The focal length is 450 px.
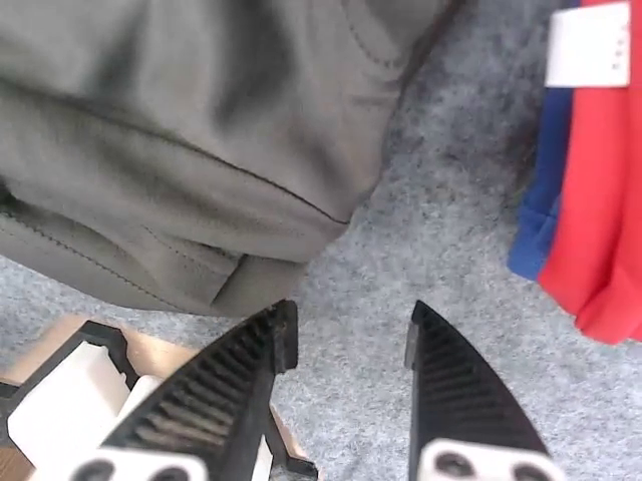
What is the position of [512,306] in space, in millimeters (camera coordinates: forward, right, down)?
(162, 65, 23)

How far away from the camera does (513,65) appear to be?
4.86 inches

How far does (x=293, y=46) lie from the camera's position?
0.369ft

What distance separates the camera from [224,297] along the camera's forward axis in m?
0.15

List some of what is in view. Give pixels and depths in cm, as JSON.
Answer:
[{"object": "blue shirt", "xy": [537, 210], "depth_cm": 13.0}]

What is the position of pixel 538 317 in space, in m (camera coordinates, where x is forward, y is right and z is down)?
(0.164, 0.075, 0.028)

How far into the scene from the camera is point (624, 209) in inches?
3.62

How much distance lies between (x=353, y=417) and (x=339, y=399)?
0.041ft

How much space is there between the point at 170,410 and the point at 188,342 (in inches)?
3.74

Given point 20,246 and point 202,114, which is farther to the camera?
point 20,246

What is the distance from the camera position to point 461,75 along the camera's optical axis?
0.412 feet

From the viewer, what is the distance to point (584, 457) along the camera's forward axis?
0.20m

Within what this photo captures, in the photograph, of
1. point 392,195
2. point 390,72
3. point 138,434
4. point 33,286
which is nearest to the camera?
point 138,434

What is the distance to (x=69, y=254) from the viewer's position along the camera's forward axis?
0.481 ft

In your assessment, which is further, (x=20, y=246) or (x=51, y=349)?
(x=51, y=349)

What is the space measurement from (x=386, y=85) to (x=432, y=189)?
40 mm

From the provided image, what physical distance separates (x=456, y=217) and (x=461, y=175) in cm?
1.4

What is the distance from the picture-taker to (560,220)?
101 mm
